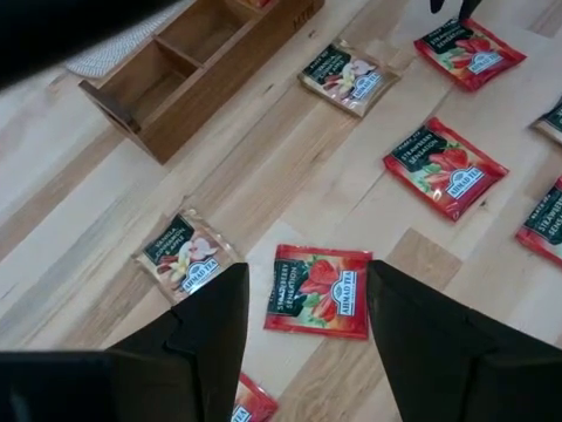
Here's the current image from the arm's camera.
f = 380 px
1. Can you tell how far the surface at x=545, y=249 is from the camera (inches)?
Roughly 10.9 in.
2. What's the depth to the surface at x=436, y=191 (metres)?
Maybe 0.302 m.
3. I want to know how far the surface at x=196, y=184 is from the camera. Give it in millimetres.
That's 339 mm.
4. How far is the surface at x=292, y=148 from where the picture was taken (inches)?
13.4 in, roughly.
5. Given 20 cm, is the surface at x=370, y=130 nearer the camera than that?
no
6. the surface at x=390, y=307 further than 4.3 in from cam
no
